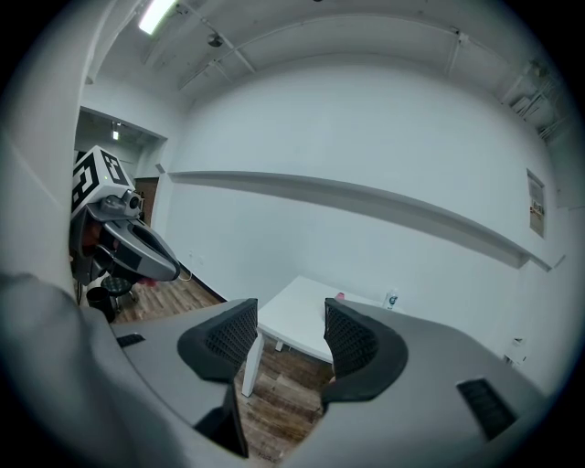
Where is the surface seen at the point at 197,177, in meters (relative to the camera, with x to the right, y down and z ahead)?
(-1.366, -0.789, 1.746)

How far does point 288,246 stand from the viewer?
1144mm

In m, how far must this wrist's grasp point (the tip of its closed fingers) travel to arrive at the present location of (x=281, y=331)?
0.462

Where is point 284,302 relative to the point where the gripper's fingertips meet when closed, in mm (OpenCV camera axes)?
(-24, 298, 540)

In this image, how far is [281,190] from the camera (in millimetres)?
1187

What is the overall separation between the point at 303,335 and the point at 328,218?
788mm

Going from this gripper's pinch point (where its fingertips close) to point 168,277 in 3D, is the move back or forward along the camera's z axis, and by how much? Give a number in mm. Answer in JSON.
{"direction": "forward", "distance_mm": 36}

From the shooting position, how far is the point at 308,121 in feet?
3.094

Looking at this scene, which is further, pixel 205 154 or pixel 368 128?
pixel 205 154

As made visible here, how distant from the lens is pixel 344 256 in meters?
0.964

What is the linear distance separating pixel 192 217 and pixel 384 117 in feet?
7.919

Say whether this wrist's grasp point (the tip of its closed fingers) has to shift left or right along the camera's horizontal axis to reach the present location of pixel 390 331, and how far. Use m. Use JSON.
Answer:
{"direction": "right", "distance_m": 0.050}

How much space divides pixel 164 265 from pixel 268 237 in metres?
1.093

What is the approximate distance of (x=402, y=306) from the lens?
0.772m

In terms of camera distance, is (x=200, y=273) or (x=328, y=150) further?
(x=200, y=273)

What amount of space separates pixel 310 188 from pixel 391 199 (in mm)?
614

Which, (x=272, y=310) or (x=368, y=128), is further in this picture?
(x=368, y=128)

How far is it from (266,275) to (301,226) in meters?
0.552

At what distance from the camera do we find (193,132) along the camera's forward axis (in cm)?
169.1

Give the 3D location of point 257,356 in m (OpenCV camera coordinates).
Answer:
(-0.159, 0.588, 0.517)

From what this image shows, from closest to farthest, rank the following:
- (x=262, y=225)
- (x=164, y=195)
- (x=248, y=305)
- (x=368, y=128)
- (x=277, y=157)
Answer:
(x=248, y=305) < (x=368, y=128) < (x=277, y=157) < (x=262, y=225) < (x=164, y=195)

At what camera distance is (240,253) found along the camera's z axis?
1354 millimetres

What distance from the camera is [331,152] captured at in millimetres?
875

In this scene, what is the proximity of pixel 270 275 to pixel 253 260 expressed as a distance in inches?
8.79

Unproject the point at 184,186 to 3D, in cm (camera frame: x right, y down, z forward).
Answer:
(-178.1, -76.0, 192.7)

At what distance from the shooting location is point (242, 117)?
124.1 centimetres

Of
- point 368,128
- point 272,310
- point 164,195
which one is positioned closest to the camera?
point 272,310
